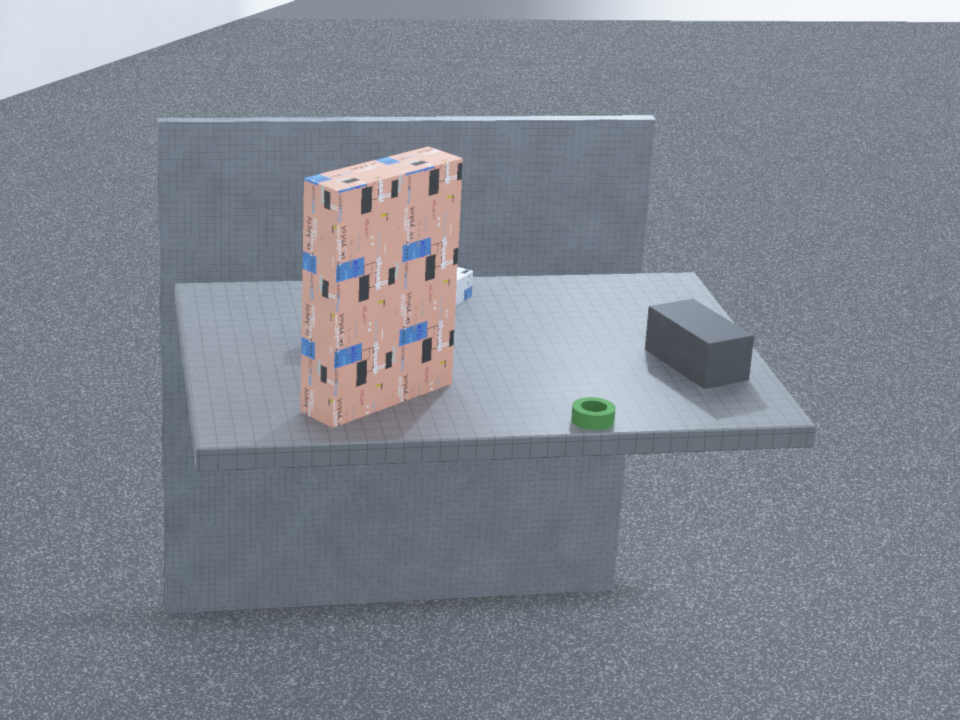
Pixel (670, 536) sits 3.53 m from the camera.
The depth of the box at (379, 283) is 2.25 m.
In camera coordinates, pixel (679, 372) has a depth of 2.47 m.
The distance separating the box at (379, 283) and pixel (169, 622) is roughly 1.12 m.
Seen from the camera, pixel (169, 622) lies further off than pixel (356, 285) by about 0.95 m.
